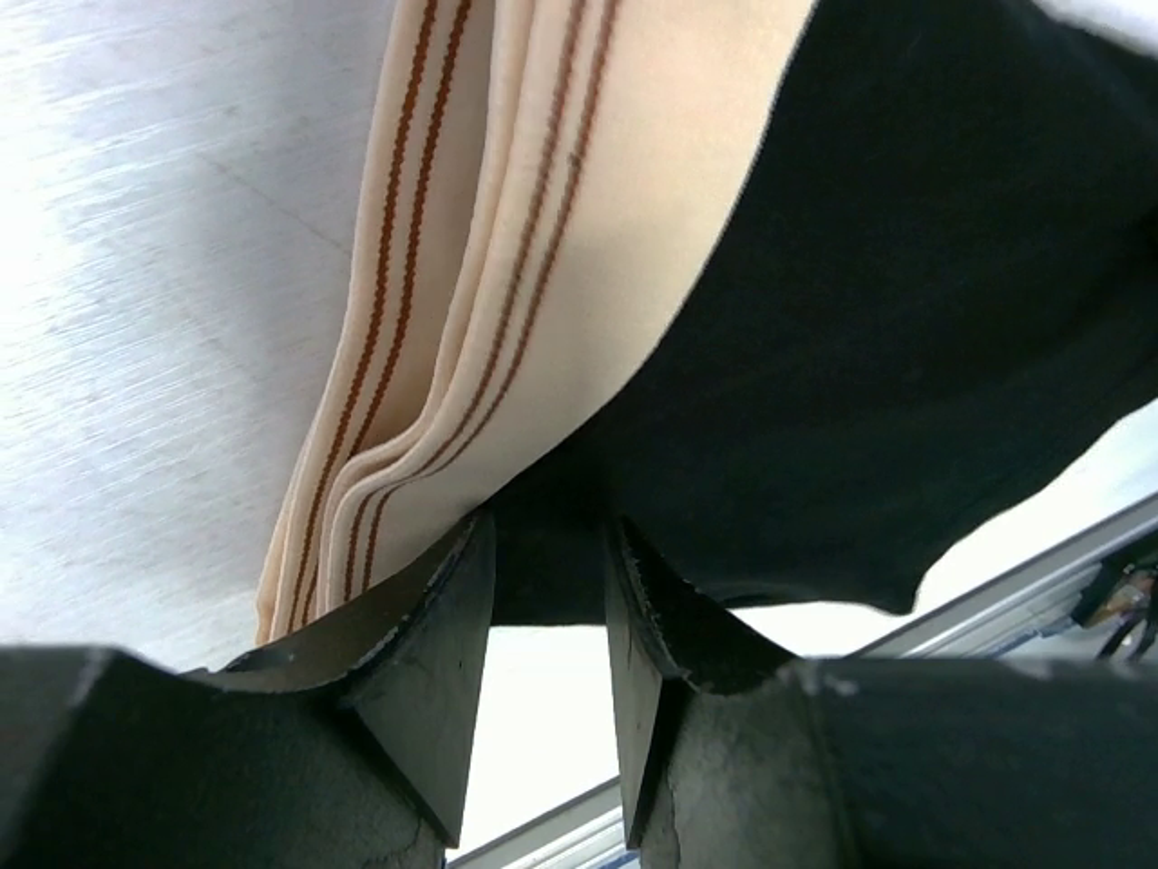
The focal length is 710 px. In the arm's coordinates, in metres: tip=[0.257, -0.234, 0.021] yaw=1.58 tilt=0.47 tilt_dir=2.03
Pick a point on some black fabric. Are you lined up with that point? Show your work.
Black fabric: pixel (914, 326)
Going straight down, the gripper lands at: (544, 512)
Gap right in the image: about 0.096 m
Gap up in the image: about 0.022 m
Image right, in the arm's axes = (cos(yaw), sin(yaw)) = (cos(1.58), sin(1.58)) = (-0.009, 1.000)
Image up, in the arm's axes = (-sin(yaw), cos(yaw)) = (-1.000, -0.009)
Move = gap right * image right + gap up * image up = 0.096 * (-0.009, 1.000) + 0.022 * (-1.000, -0.009) = (-0.023, 0.096) m
New position = tip + move = (0.257, -0.234) + (-0.023, 0.096) = (0.234, -0.138) m
Length of the move = sqrt((-0.023)^2 + 0.096^2) = 0.099 m
Lined up (within 0.02 m)? 0.099 >= 0.02, so no
